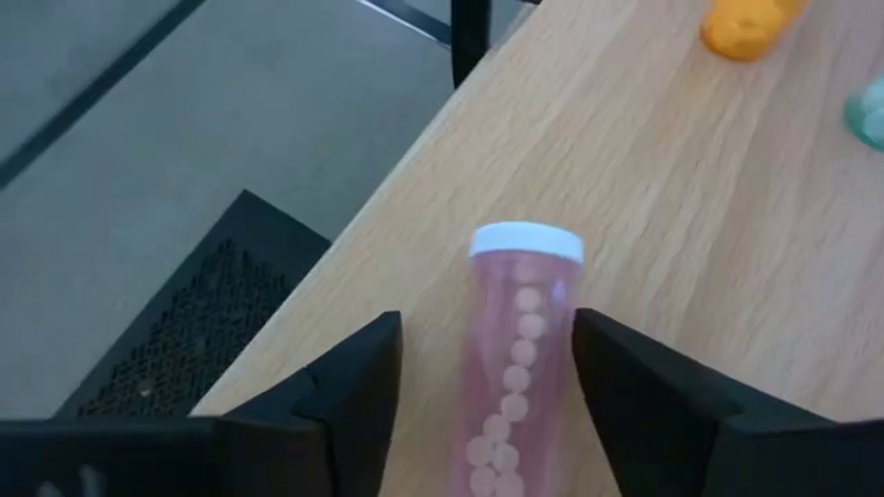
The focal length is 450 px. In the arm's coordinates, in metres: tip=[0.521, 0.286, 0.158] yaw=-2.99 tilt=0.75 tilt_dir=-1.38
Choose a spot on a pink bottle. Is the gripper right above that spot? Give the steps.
Pink bottle: at (520, 351)
Going straight down, the gripper lands at: (488, 330)
Offset right in the image ≈ 0.006 m
Offset up in the image ≈ -0.007 m
Image right, in the arm's axes = (cos(yaw), sin(yaw)) = (cos(-2.99), sin(-2.99)) = (-0.989, -0.151)
Image up, in the arm's axes = (-sin(yaw), cos(yaw)) = (0.151, -0.989)
Move = offset right × image right + offset up × image up = 0.006 × (-0.989, -0.151) + (-0.007) × (0.151, -0.989) = (-0.007, 0.006) m
Target = tip + move = (0.521, 0.286) + (-0.007, 0.006) = (0.514, 0.292) m
Distance to move = √((-0.007)² + 0.006²) = 0.009 m
Lined up (within 0.02 m)? 0.009 < 0.02, so yes
